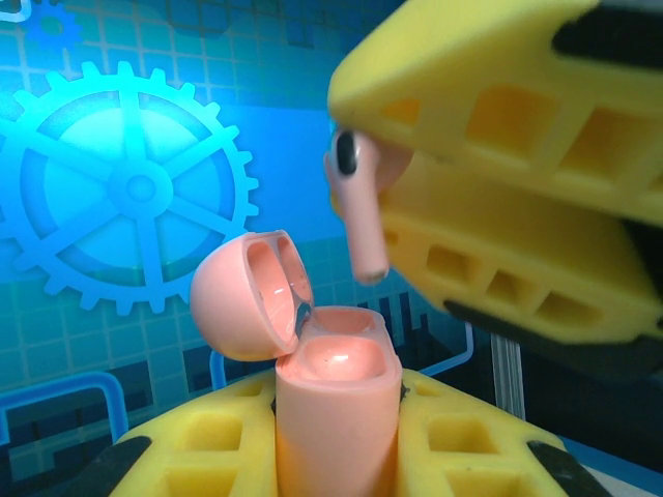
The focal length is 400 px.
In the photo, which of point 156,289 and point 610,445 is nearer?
point 156,289

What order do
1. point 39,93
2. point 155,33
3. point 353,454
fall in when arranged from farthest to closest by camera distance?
point 155,33
point 39,93
point 353,454

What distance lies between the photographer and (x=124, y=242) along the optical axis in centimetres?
45.6

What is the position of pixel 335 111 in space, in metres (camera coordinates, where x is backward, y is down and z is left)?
(-0.064, -0.022, -0.001)

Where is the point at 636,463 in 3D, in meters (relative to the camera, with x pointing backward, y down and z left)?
(-0.631, 0.340, -0.481)

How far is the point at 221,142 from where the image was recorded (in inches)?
20.41

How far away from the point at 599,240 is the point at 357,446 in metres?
0.056

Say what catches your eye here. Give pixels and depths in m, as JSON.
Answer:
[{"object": "pale gear", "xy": [135, 192], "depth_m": 0.464}]

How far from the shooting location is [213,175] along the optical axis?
0.513m

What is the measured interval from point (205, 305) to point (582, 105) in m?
0.067

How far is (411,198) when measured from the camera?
78 mm

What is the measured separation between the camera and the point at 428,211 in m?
0.076

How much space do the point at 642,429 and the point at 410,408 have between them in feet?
2.493

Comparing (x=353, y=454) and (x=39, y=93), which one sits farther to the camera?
(x=39, y=93)

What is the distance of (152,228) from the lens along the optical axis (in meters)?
0.473

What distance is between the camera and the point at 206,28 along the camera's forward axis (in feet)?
1.670

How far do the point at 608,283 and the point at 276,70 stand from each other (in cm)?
56.7

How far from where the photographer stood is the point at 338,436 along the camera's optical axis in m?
0.066
